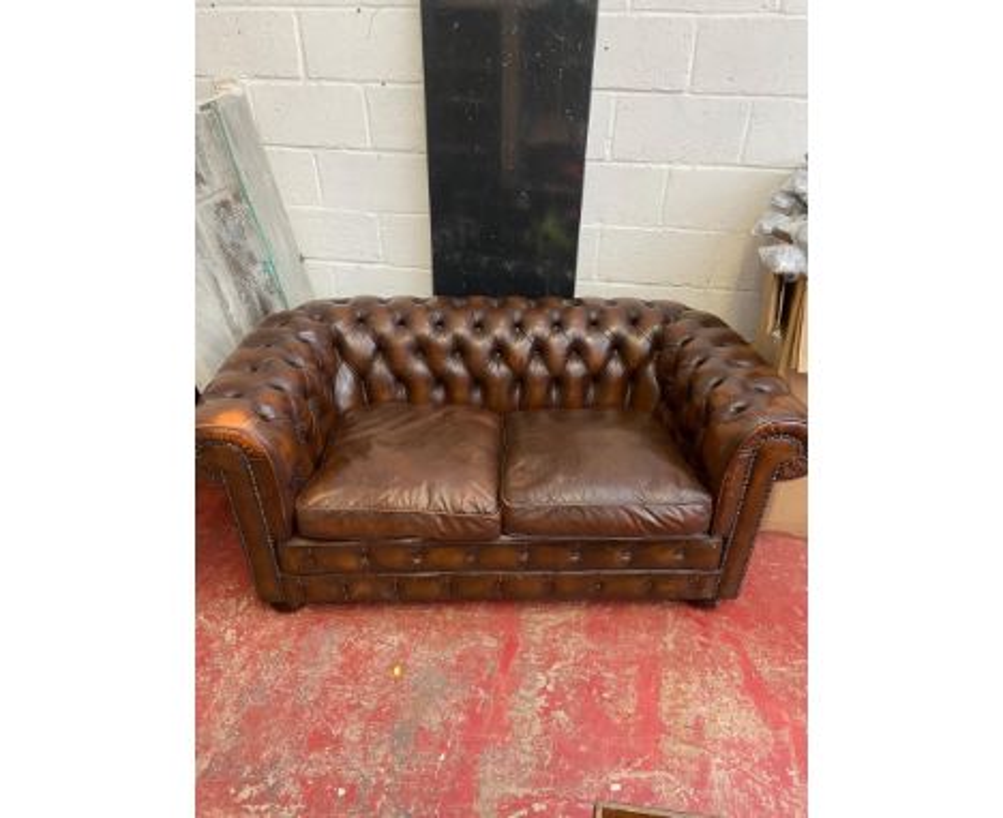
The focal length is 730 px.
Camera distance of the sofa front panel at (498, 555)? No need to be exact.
Depth: 193 centimetres.
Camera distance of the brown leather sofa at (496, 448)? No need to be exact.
Depth: 208 centimetres.
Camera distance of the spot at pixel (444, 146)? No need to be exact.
Depth: 224 centimetres.
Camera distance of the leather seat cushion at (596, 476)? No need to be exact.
Depth: 190 centimetres.
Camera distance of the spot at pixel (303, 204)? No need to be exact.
Depth: 243 centimetres.
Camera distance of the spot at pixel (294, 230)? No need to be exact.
Depth: 248 centimetres.
